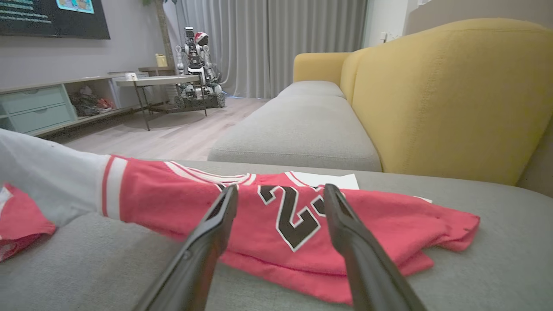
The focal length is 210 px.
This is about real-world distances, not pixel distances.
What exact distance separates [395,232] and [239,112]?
2.728m

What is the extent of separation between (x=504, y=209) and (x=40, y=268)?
656 mm

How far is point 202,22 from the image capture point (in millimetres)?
3504

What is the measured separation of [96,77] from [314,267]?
247.1 cm

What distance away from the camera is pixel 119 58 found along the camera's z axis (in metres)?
2.558

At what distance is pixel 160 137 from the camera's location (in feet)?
6.316

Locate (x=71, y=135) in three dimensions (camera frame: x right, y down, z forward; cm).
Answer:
(-203.8, -37.6, 204.2)

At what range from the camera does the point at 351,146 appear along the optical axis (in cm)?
66.2

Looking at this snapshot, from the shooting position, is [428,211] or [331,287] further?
[428,211]

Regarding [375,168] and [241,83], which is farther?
[241,83]

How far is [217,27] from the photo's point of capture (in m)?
3.499

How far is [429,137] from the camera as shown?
19.96 inches

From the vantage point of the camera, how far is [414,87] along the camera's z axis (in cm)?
50.5

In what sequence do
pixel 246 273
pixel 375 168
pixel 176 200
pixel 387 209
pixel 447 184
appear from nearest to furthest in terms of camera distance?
pixel 176 200 → pixel 246 273 → pixel 387 209 → pixel 447 184 → pixel 375 168

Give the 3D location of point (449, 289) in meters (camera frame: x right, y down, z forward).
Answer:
(0.174, 0.116, 0.207)

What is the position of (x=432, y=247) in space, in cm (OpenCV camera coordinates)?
(18.9, 9.0, 25.4)

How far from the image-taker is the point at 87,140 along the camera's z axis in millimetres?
1886

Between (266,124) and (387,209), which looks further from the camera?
(266,124)

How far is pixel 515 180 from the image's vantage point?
0.509 m

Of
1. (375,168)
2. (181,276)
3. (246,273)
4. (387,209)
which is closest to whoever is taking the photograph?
(181,276)

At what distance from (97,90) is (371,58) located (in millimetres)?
2677

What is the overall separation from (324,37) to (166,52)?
238.7 centimetres

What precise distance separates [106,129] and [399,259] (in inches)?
108.77
